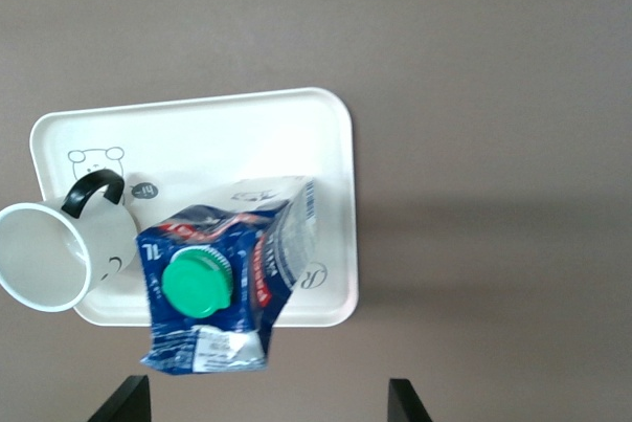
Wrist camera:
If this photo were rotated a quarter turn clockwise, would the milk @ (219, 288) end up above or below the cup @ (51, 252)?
below

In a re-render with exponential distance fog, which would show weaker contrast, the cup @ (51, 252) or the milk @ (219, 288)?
the cup

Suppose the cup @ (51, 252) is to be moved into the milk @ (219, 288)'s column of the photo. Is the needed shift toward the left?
no

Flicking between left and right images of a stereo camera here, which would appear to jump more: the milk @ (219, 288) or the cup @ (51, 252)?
the milk

